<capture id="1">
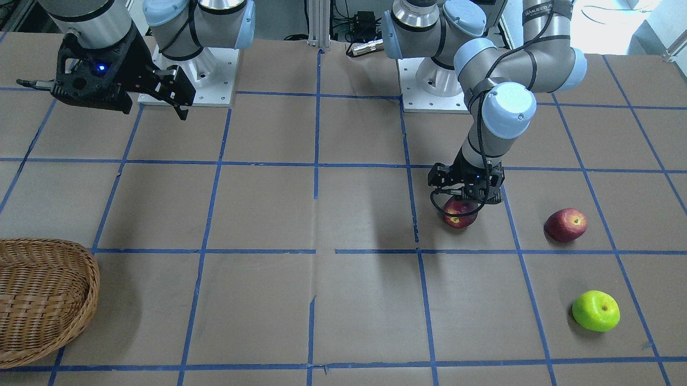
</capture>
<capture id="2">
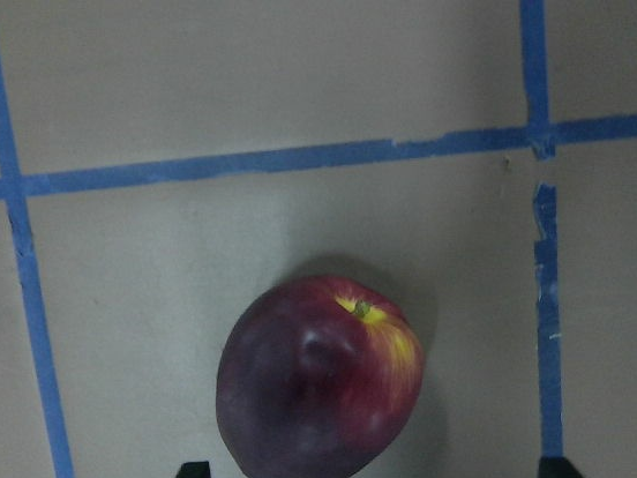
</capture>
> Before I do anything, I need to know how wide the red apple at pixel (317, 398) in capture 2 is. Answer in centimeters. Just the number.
8.7
